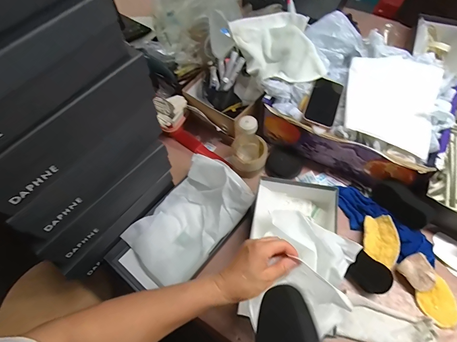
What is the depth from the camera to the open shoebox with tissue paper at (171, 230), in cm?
67.4
